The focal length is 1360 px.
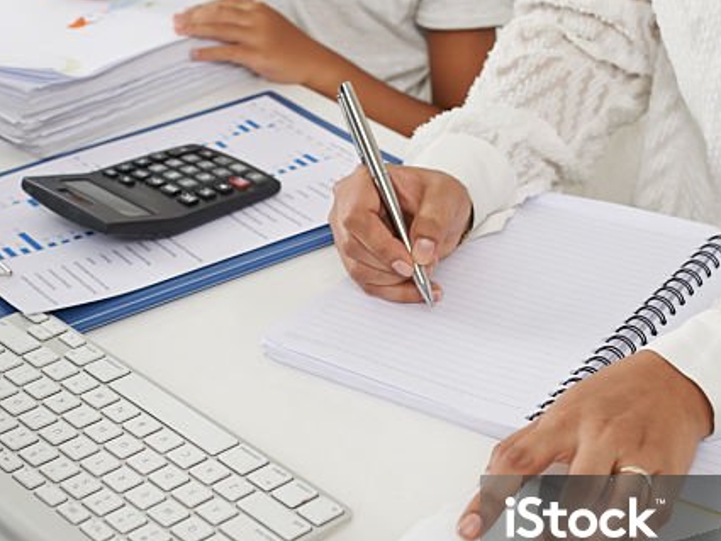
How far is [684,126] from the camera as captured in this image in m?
1.20

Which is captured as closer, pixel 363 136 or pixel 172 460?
pixel 172 460

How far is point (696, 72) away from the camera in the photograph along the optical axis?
1.13m

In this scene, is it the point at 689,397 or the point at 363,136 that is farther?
the point at 363,136

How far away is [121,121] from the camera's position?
1.16 meters

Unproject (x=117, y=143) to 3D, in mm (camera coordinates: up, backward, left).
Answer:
(105, -1121, 201)

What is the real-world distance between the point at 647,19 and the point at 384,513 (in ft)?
2.01

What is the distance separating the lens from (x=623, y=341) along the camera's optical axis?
826mm

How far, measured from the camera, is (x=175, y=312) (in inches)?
35.1

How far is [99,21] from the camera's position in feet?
4.17

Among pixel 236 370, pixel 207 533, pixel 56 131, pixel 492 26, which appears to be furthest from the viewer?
pixel 492 26

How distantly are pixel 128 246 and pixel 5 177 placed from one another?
0.16 m

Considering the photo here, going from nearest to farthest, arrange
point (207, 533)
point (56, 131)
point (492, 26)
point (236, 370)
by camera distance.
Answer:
point (207, 533)
point (236, 370)
point (56, 131)
point (492, 26)

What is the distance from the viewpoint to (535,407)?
2.56 feet

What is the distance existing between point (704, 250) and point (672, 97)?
304 mm

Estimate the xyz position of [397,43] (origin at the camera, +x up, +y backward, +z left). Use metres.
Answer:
(0.26, -1.56, -0.04)

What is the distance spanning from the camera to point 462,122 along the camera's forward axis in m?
1.06

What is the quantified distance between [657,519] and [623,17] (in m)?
0.57

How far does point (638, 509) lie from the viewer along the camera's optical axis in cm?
70

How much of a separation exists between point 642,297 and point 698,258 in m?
0.06

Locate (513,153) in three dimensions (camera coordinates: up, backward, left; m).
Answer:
(0.09, -1.04, -0.12)

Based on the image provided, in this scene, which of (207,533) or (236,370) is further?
(236,370)

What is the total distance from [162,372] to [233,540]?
7.0 inches
